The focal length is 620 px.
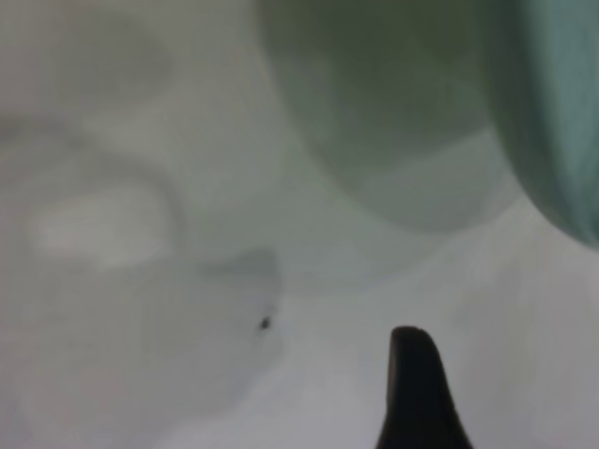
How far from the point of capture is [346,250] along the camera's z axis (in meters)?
0.261

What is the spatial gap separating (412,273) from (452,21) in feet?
0.381

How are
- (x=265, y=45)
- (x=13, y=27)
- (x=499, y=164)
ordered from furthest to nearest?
1. (x=499, y=164)
2. (x=265, y=45)
3. (x=13, y=27)

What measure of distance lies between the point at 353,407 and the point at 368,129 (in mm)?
119

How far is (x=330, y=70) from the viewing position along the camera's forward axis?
255mm

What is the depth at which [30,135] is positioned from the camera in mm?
200

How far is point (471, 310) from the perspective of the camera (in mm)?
297

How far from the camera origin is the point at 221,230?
0.762ft

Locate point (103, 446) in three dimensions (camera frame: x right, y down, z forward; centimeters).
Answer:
(-6.6, 7.5, 21.1)

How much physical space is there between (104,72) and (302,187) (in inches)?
3.36

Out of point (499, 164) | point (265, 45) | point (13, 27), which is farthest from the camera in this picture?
point (499, 164)

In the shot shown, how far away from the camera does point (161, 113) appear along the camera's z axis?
220 mm

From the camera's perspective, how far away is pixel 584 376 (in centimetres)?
33.9

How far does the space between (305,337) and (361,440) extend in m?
0.055

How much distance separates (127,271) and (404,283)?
0.404 feet

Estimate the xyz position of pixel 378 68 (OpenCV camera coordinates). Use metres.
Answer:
(0.034, -0.067, 0.268)

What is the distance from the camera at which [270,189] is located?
0.796 ft

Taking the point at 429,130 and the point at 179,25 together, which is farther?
the point at 429,130

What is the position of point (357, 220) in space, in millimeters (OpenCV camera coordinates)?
(25, -2, 264)

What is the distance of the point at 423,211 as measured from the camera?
282mm

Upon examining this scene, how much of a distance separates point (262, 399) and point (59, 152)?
0.118 meters

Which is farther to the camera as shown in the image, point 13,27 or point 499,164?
point 499,164
